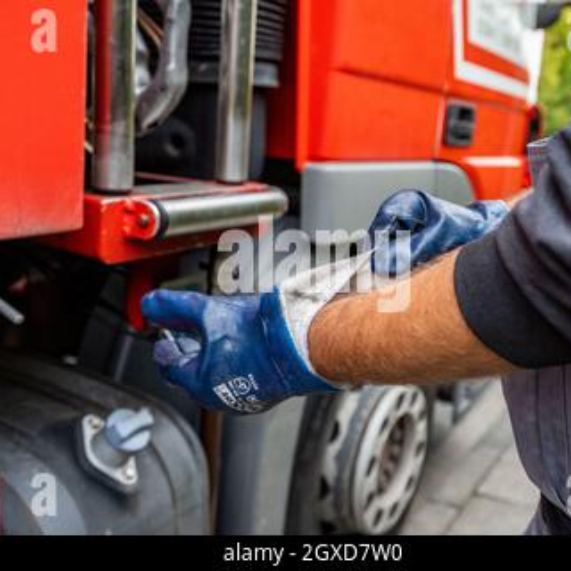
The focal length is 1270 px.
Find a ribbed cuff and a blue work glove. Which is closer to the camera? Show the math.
Ribbed cuff: at (505, 311), depth ≈ 100.7 cm
Blue work glove: at (234, 348), depth ≈ 117.9 cm
Compare the depths: 100.7 < 117.9
Closer: ribbed cuff
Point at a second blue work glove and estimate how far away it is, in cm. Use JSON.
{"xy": [427, 229], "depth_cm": 123.8}
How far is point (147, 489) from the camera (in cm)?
147.4
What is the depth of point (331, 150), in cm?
159.9
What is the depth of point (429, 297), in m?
1.06
